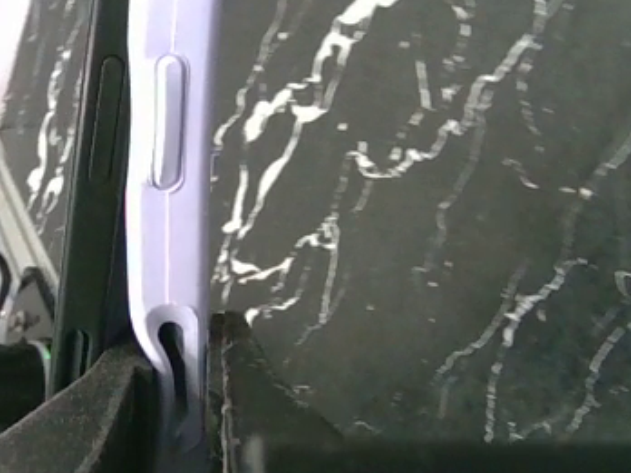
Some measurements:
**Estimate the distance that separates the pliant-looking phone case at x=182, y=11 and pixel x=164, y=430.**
6 centimeters

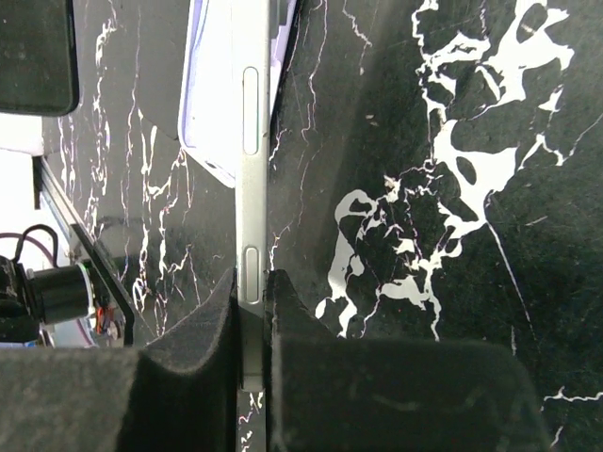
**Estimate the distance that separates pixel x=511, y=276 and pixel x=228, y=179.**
15 centimeters

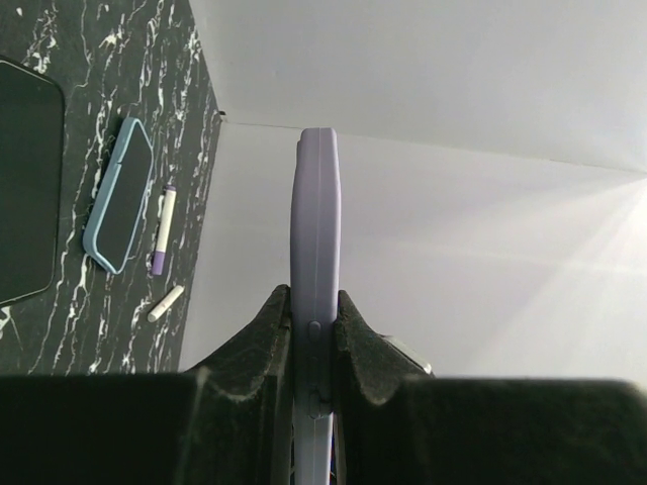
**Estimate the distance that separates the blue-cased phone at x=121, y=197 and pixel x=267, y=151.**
53 centimeters

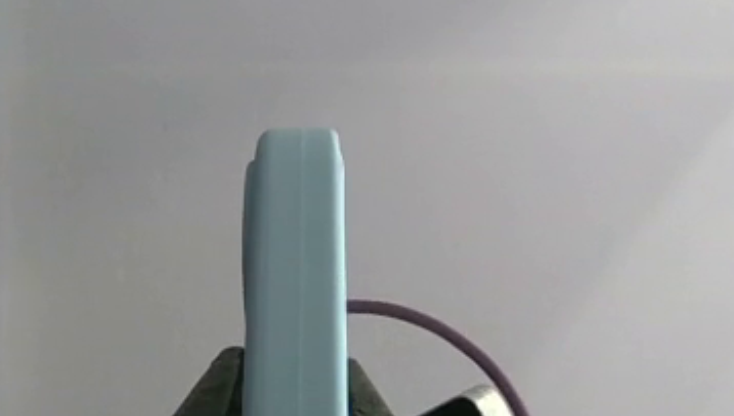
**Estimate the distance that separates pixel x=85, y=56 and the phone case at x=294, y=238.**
76 centimeters

